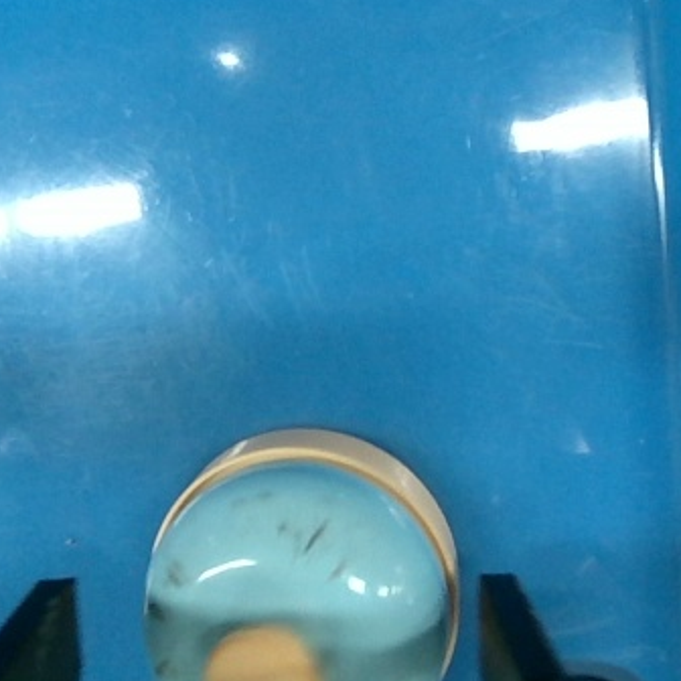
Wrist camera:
range to the tray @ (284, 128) from gripper tips: 0.098 m
the blue bell distance from fingertips: 0.033 m
